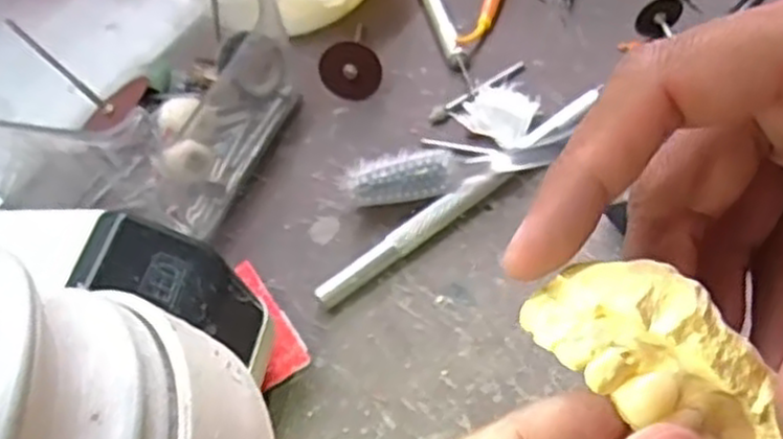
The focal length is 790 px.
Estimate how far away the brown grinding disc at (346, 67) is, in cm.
29.2
